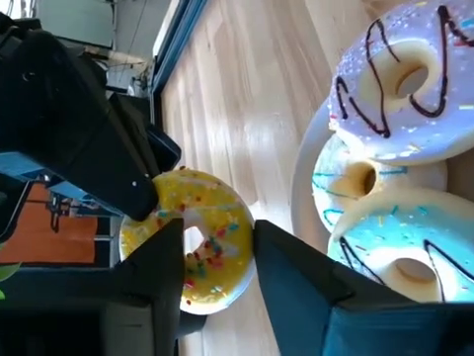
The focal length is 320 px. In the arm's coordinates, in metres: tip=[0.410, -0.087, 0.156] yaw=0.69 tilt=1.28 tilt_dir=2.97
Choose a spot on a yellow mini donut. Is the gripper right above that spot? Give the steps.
Yellow mini donut: at (217, 272)
Going straight down, the gripper lands at: (225, 236)
Gap right in the picture ~ 0.001 m
Gap up in the picture ~ -0.013 m
Picture right, in the arm's axes = (cos(yaw), sin(yaw)) = (cos(0.69), sin(0.69)) = (0.771, 0.637)
Picture up, in the arm's axes = (-sin(yaw), cos(yaw)) = (-0.637, 0.771)
Move = gap right * picture right + gap up * picture up = 0.001 * (0.771, 0.637) + (-0.013) * (-0.637, 0.771) = (0.009, -0.009) m
New position = tip + move = (0.410, -0.087) + (0.009, -0.009) = (0.419, -0.096) m
Length of the move = sqrt(0.009**2 + (-0.009)**2) = 0.013 m
Lined up (within 0.02 m)? 0.013 < 0.02, so yes
